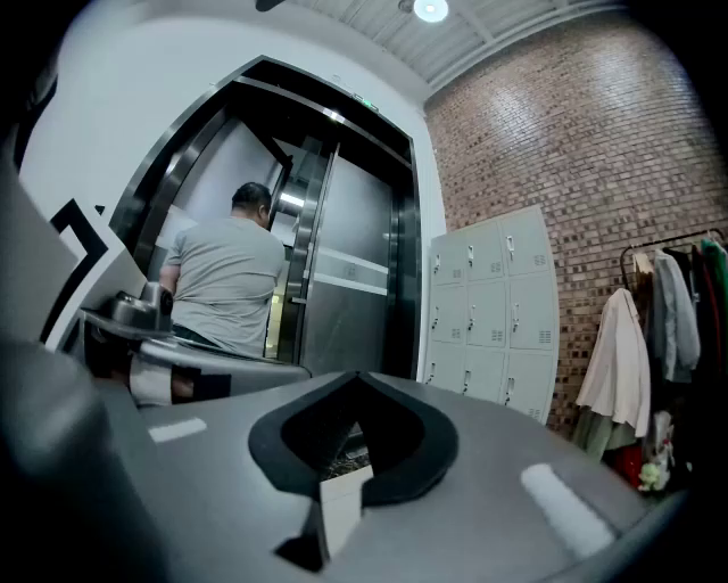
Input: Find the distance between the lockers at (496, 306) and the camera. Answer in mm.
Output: It's roughly 919 mm from the lens.
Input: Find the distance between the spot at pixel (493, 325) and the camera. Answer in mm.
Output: It's roughly 914 mm from the lens.
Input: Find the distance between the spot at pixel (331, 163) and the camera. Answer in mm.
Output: It's roughly 1175 mm from the lens.
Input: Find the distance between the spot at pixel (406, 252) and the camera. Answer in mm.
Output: It's roughly 1431 mm from the lens.
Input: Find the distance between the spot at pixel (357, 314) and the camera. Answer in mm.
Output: It's roughly 1209 mm from the lens.
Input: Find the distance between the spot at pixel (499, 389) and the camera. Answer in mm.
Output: It's roughly 776 mm from the lens.
